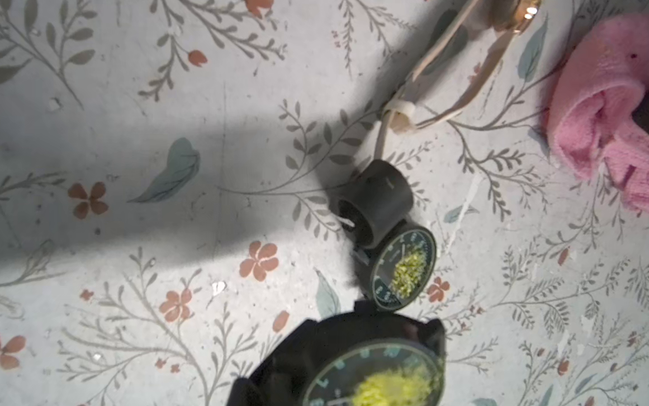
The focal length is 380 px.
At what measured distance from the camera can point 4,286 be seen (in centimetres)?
10.5

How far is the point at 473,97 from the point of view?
0.163 metres

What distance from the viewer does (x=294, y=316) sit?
0.168 metres

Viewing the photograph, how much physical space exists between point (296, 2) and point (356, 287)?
0.119m

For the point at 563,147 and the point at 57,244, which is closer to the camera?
the point at 57,244

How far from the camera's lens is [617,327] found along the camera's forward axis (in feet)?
1.059

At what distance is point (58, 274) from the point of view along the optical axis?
11.3cm

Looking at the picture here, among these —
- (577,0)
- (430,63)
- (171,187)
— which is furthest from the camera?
(577,0)

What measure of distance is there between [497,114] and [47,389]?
226 millimetres

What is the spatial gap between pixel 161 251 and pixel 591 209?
0.864ft

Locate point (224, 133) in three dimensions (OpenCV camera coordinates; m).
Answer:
(-0.037, -0.024, 0.133)

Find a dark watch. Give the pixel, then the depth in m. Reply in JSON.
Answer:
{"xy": [371, 397], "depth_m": 0.107}

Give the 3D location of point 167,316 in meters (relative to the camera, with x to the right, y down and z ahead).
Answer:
(-0.060, 0.041, 0.137)

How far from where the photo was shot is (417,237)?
0.178 metres

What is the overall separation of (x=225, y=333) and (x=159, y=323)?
28 millimetres

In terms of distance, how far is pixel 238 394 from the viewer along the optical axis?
3.38 inches

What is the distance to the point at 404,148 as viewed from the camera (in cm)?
18.0

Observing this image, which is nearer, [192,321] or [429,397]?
[429,397]
